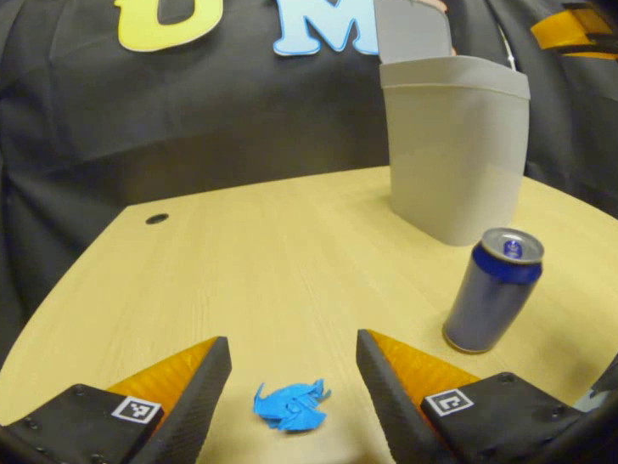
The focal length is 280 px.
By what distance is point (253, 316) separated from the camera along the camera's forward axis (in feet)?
0.920

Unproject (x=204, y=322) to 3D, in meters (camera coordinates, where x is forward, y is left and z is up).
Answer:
(0.270, 0.114, -0.116)

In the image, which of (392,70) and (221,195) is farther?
(221,195)

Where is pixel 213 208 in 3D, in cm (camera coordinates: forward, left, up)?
(58.8, 21.7, 6.0)

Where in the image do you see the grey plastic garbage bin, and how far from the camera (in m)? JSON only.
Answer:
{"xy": [455, 149], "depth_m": 0.320}

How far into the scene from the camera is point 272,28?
536 mm

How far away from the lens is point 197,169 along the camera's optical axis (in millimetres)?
687

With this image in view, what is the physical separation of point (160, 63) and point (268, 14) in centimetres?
33.6

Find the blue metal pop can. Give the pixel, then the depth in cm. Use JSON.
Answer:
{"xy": [493, 289], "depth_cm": 17.1}

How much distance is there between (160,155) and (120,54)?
0.377 meters

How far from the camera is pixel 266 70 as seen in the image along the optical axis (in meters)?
0.599

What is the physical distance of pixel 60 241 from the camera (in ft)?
2.128

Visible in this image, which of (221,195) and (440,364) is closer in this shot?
(440,364)

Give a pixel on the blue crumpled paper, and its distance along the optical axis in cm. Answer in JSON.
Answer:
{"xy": [291, 406], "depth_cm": 15.6}

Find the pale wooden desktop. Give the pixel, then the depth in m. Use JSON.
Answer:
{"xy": [287, 246], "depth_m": 0.416}

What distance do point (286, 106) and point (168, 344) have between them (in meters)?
0.680

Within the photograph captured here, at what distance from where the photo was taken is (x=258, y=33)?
53.6 centimetres

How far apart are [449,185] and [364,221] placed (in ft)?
0.570

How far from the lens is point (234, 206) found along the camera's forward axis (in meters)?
0.591

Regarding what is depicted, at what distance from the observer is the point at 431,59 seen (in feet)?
0.899

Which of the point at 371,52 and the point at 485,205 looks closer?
the point at 485,205
